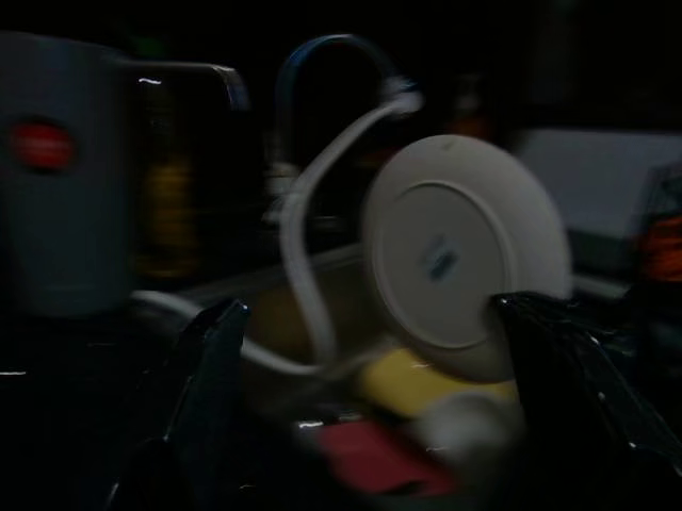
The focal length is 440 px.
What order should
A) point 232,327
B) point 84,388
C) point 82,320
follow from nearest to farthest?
point 232,327
point 84,388
point 82,320

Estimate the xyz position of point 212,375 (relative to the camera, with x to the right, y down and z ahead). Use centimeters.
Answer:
(-2.5, 2.3, 8.1)

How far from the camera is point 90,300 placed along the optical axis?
1.343ft

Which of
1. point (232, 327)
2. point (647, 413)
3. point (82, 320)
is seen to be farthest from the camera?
point (82, 320)

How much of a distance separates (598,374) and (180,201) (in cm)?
49.9

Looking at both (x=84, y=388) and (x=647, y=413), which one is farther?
(x=84, y=388)

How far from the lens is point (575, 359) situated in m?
0.07

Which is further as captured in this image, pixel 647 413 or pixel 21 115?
pixel 21 115

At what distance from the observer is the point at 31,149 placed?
1.192ft

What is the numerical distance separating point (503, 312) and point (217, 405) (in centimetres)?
6.6

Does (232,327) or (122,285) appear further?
(122,285)

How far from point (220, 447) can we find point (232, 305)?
0.100 ft

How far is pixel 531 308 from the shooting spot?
0.318 feet

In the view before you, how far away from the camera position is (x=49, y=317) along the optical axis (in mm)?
399

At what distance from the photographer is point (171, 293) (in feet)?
1.61

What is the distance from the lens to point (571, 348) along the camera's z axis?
0.08 m

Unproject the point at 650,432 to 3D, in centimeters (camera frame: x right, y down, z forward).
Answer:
(4.4, 2.6, 6.2)

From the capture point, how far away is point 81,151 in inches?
14.70

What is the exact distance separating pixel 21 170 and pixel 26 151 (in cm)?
1.8

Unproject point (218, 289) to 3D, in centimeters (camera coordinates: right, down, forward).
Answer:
(-15.3, 4.6, 51.8)

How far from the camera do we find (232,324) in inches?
3.77
